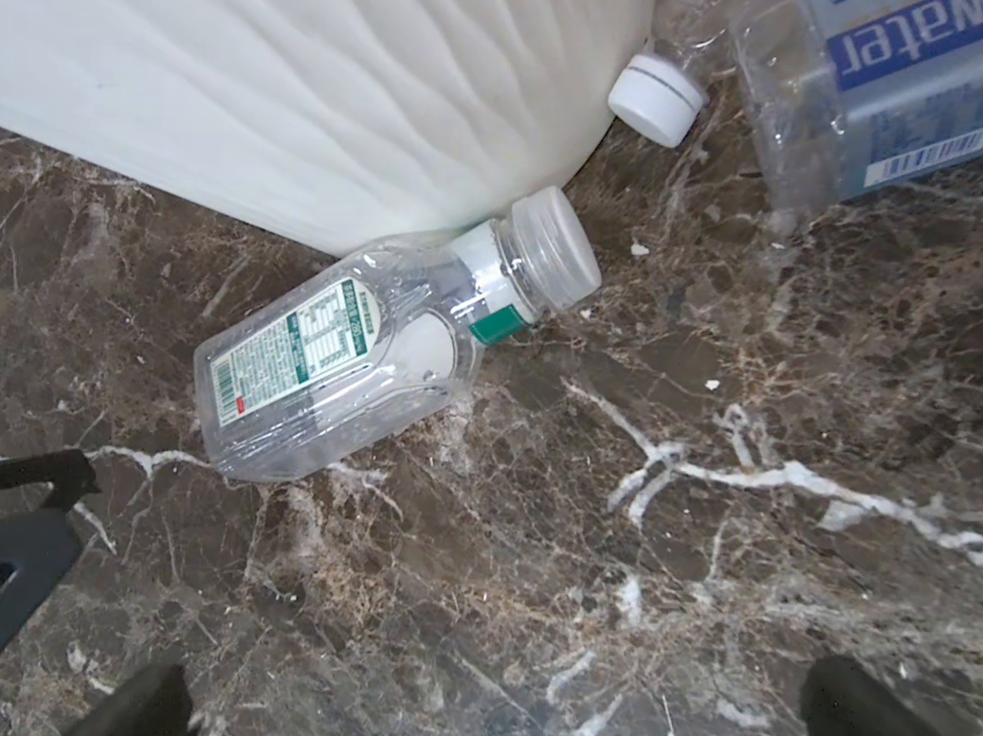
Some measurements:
Once the image is turned upside down by a half-turn rotation, is the white cap near [659, 98] on the right or left of the white-capped bottle near [355, 354]? left
If I nudge the white cap near [659, 98] closer to the white-capped bottle near [355, 354], which way does it travel in the photo, right or left? left
If each object's y is its pixel distance from the top edge of the image, which is nearer zero, the white cap near [659, 98] or the white-capped bottle near [355, 354]? the white cap
